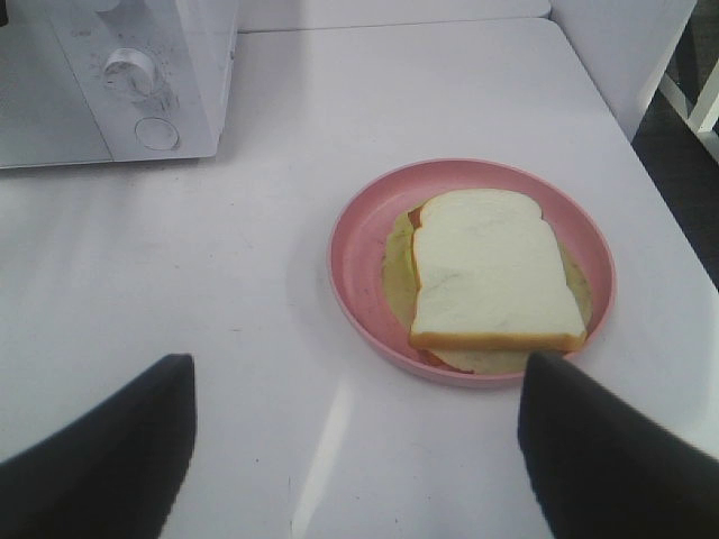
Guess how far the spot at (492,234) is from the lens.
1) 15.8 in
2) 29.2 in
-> 1
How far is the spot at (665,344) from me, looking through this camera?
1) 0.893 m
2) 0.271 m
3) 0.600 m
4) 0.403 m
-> 4
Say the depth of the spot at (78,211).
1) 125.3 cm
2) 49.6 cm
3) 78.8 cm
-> 2
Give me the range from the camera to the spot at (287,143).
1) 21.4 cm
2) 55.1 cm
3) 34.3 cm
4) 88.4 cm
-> 2
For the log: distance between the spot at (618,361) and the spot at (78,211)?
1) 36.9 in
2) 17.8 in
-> 2
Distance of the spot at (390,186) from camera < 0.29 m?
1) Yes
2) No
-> 2
